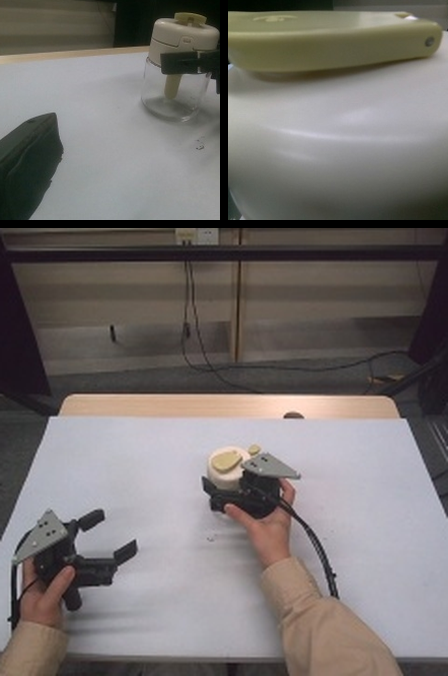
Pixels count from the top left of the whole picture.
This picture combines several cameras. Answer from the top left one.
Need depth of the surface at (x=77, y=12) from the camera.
Approx. 159.5 centimetres.
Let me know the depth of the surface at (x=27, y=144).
Approx. 7.3 centimetres.
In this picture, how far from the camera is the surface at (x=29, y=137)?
Approx. 7.5 centimetres.
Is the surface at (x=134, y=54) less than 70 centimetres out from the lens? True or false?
True.
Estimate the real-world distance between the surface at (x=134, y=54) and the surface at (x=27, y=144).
Approx. 47.8 centimetres.
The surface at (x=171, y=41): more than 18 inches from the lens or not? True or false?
False.
